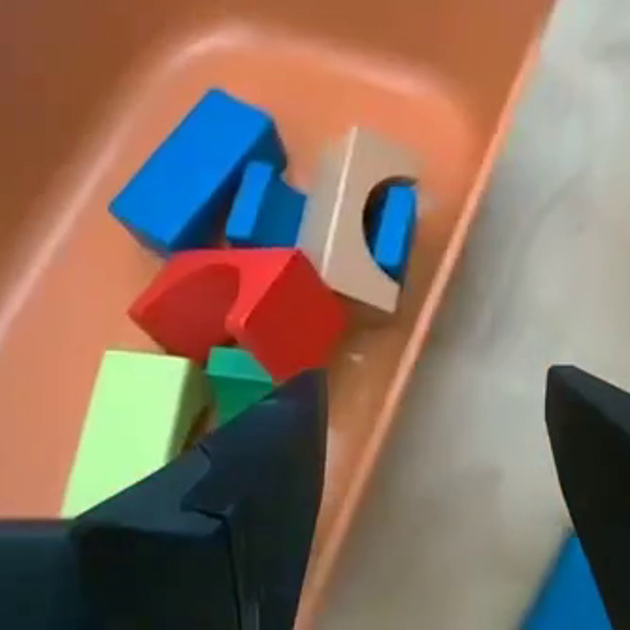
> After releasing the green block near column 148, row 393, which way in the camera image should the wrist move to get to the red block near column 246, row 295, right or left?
right
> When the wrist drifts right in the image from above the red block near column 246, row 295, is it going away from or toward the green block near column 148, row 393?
away from
